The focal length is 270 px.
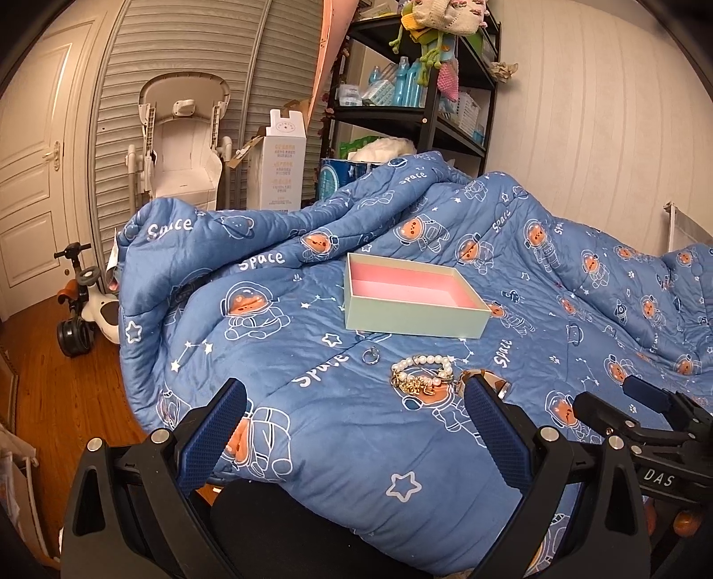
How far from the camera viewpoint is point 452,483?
16.9 cm

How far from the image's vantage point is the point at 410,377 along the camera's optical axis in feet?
0.915

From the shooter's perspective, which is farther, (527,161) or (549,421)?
(527,161)

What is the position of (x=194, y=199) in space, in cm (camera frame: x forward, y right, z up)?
(100.6, -72.2, 44.7)

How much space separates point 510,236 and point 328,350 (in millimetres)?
522

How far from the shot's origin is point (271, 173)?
0.625 meters

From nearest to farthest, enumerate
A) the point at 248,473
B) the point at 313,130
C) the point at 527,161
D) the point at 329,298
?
the point at 248,473 < the point at 329,298 < the point at 527,161 < the point at 313,130

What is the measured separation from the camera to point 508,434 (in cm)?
6.9

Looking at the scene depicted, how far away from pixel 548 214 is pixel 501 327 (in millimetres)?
467

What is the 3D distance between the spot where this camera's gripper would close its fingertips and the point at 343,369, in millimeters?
150

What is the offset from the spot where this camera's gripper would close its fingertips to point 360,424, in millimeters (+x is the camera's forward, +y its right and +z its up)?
(83, 4, -70)

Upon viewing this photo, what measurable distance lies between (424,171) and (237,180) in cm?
109.0

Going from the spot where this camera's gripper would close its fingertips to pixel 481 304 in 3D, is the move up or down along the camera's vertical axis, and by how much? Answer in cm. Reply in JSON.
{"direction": "up", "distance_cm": 2.8}

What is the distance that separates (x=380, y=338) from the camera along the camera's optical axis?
33.9cm

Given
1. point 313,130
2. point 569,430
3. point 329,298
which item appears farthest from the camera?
point 313,130

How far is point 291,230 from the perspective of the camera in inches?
17.95

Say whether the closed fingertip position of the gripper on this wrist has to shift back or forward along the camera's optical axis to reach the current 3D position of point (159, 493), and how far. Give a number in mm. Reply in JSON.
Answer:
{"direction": "back", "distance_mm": 91}

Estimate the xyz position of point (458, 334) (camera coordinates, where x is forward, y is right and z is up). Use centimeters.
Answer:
(36.1, 14.3, -4.8)

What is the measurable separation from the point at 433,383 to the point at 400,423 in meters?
0.071

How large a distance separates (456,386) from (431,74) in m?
0.910

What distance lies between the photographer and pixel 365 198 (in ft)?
2.004

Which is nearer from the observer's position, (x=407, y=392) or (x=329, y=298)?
(x=407, y=392)

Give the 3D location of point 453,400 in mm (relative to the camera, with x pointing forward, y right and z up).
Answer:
(255, 100, -103)

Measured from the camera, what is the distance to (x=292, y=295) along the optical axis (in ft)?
1.229

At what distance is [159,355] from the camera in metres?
0.290

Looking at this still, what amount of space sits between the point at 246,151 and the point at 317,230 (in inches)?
14.07

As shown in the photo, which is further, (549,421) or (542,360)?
(542,360)
